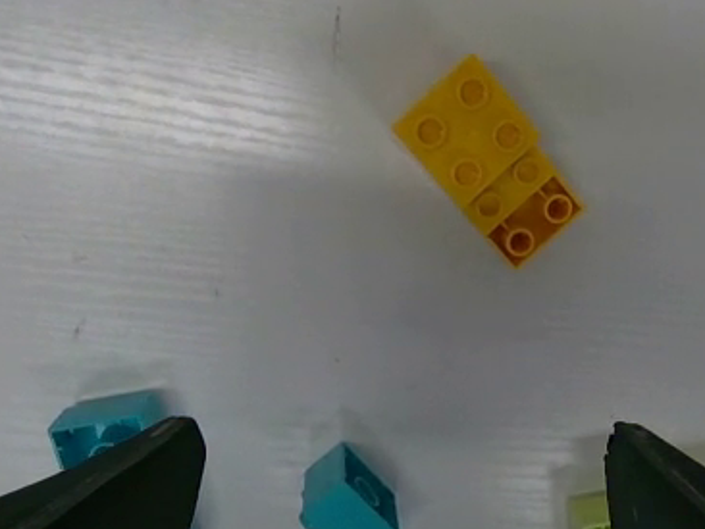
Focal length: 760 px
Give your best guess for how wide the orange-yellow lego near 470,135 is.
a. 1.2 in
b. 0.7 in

a

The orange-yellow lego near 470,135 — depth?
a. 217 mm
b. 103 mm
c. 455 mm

a

